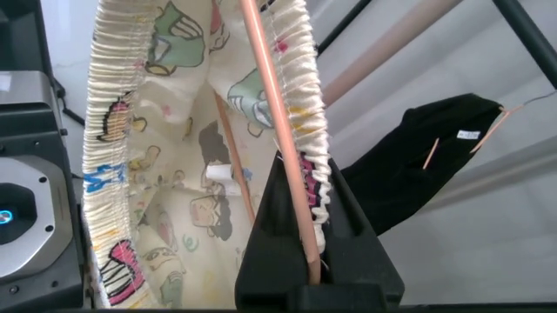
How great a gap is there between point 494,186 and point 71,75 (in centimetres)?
154.2

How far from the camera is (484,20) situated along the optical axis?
79.0 centimetres

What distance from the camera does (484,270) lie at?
82.3cm

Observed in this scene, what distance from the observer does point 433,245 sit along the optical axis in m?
0.937

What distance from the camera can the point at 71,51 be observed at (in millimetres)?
1157

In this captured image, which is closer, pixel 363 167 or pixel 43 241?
pixel 43 241

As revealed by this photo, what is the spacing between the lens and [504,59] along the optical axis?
2.467 ft

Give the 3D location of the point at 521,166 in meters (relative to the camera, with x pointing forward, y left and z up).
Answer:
(0.751, -0.661, -0.031)

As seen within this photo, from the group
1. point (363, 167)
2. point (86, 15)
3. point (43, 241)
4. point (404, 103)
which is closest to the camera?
point (43, 241)

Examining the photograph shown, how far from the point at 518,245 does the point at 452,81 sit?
49.8 centimetres

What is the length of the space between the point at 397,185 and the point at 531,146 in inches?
18.56

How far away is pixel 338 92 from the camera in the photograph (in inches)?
47.19

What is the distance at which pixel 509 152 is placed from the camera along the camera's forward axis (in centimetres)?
76.2

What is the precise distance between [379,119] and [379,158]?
1.370ft

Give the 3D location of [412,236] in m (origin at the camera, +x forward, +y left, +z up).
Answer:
(0.999, -0.483, -0.289)

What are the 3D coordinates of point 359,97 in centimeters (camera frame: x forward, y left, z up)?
(111.5, -32.9, 22.6)

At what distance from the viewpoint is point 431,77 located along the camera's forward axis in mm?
898

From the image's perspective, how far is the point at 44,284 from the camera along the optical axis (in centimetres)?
30.7

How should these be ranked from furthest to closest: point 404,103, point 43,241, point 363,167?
point 404,103 → point 363,167 → point 43,241

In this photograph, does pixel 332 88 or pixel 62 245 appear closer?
pixel 62 245

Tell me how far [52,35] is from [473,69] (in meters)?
1.545

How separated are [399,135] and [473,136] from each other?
18.7 cm
